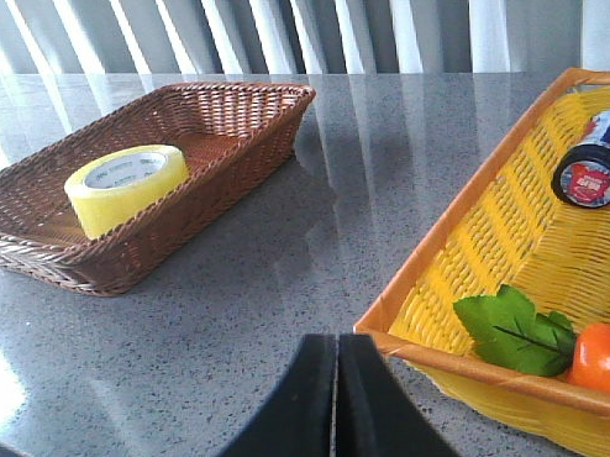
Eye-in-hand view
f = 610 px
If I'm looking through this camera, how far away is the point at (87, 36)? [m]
1.199
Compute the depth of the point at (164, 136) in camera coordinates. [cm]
79.2
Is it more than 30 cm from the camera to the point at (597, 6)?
Yes.
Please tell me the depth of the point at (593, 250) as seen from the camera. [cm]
42.5
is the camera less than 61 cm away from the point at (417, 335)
Yes.
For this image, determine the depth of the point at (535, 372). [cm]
31.4
